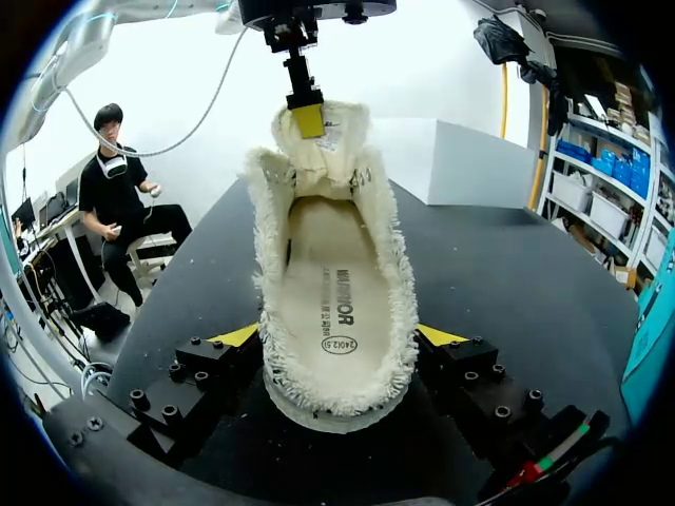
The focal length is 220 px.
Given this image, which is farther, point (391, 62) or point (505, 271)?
point (391, 62)

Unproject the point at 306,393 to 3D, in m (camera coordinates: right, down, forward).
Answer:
(-0.012, 0.051, 0.067)

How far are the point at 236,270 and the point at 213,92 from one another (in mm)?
1554

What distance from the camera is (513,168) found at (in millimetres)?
321

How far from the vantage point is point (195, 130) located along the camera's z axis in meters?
1.141

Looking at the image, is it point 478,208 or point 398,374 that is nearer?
point 398,374

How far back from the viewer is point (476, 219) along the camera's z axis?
0.299 metres

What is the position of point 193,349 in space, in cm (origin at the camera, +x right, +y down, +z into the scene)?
(-5.6, 3.8, 6.6)

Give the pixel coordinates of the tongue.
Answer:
(317, 142)

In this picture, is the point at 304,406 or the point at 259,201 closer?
the point at 304,406

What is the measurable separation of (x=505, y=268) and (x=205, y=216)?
41.5 cm

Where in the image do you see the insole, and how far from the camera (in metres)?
[338, 306], 0.121 metres

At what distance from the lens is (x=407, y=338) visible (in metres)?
0.081

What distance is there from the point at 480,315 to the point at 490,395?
0.368 feet

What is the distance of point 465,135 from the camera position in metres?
0.280

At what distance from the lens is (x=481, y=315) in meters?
0.142

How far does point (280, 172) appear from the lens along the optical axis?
13.9cm

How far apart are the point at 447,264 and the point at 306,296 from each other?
0.148m

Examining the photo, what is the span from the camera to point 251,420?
0.081 meters
